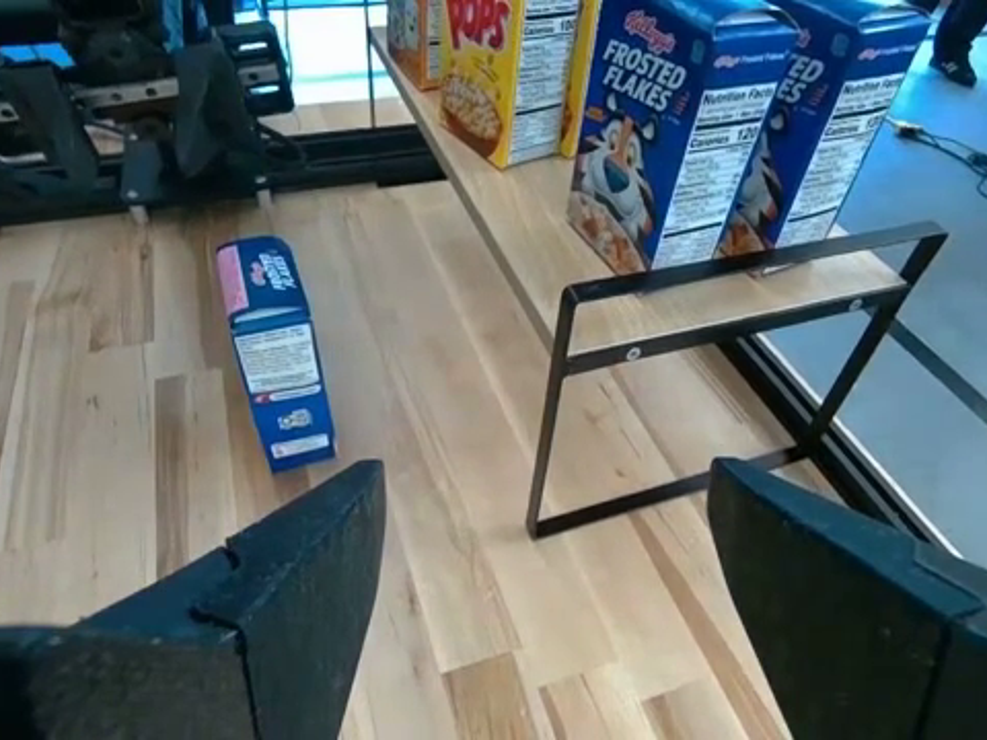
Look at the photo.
The blue cereal box seen at x=860, y=33: lateral and vertical shift needed to align the TCP (mm)? Right: 130 mm / up: 88 mm
The orange box seen at x=412, y=54: lateral and vertical shift needed to align the TCP (mm)? Left: 69 mm / up: 100 mm
Estimate the left/right move needed to align the gripper with the black frame bar seen at x=823, y=445. Measure in mm. Right: 206 mm
Estimate how far from the lens the blue cereal box seen at x=860, y=33 is. Measure in mm. Approx. 254 mm
